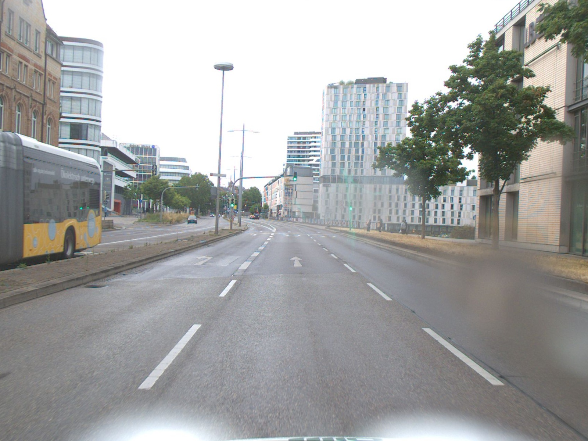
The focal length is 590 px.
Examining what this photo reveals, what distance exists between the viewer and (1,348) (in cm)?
679

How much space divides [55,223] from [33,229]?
4.53 feet

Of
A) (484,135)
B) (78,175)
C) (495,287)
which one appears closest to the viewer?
(495,287)

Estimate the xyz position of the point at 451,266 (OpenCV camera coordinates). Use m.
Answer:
(5.13, 1.43, 19.25)

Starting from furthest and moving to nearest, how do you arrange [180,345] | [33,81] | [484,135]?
[33,81]
[484,135]
[180,345]

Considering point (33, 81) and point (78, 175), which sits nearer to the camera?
point (78, 175)

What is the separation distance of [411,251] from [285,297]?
15.1m

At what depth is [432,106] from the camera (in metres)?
29.3

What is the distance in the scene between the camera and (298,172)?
201 feet

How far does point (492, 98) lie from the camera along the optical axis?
986 inches

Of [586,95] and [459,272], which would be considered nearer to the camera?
[459,272]

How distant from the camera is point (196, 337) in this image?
769 cm

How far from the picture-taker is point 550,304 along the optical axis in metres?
11.2

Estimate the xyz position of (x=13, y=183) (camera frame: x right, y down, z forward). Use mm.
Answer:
(-6897, -876, 14713)

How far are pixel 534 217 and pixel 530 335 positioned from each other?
3007cm

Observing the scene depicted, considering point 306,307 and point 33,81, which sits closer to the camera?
point 306,307

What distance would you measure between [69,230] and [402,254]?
49.4ft

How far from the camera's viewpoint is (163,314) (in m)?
9.55

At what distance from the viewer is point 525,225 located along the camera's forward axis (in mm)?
37200

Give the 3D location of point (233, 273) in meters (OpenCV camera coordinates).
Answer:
(-1.66, 1.39, 16.35)

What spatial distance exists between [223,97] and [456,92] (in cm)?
2124

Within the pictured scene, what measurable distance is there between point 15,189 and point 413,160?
116 ft

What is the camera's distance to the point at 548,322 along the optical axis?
365 inches
